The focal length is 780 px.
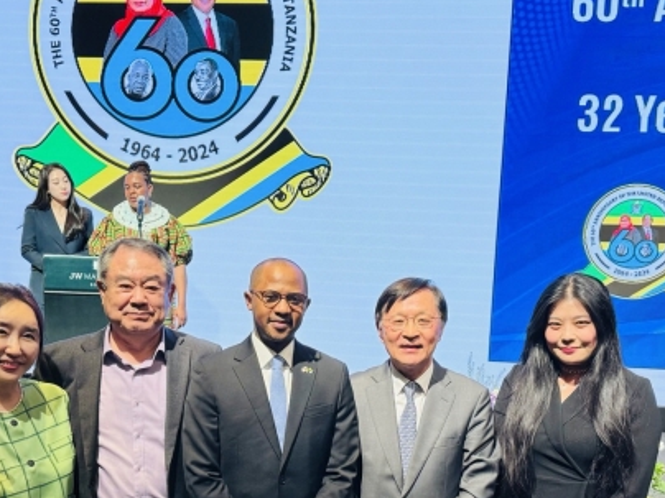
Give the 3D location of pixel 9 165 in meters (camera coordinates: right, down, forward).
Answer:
(-1.95, -0.51, 4.62)

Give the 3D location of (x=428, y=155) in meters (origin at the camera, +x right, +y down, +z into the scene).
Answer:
(0.54, -0.53, 4.42)

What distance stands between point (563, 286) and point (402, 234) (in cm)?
262

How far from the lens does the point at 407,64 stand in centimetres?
441

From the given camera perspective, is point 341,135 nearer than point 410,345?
No

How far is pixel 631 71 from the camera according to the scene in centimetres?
436

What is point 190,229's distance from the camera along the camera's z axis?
456cm

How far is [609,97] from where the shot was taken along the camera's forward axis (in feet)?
14.4

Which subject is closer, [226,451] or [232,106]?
[226,451]

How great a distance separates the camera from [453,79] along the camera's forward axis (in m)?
4.40

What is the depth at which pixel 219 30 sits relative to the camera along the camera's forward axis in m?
4.45

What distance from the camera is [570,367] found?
1863mm

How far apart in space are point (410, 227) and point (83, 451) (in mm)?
2934

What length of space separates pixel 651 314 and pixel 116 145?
10.5 ft

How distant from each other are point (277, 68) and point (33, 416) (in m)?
3.13

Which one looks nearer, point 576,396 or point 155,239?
point 576,396

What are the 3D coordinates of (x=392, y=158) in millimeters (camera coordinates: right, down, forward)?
(337, -510, 4433)

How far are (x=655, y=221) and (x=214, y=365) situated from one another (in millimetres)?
3346

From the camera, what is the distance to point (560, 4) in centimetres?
434

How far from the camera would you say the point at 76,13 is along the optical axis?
4499 mm

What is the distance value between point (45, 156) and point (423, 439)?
3.51 m
